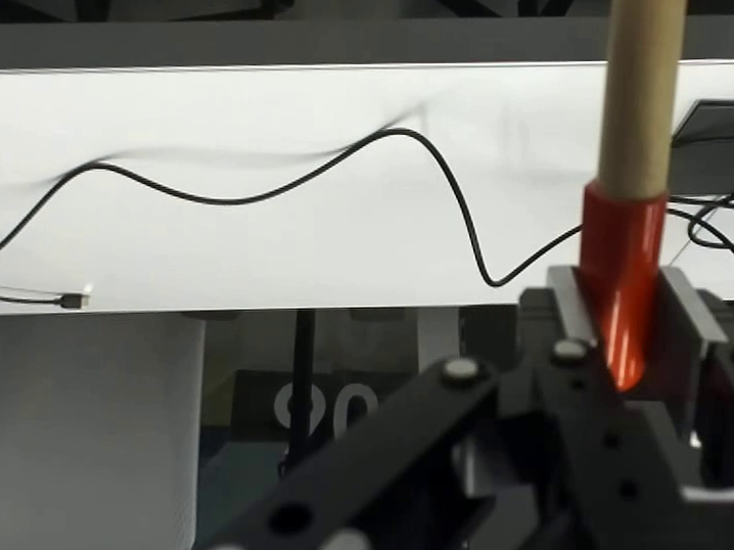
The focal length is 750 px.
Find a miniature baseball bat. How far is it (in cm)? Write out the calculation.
Location: (647, 35)
Opposite edges: (602, 120), (671, 127)
Size in pixels = sqrt((671 - 602)^2 + (127 - 120)^2) = 69 px
Actual size: about 1.4 cm
Distance from the camera = focal length * actual size / size in pixels = 750 * 1.4 / 69 = 15.2 cm
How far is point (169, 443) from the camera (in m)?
1.438
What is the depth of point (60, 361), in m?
1.468
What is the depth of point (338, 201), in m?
0.804
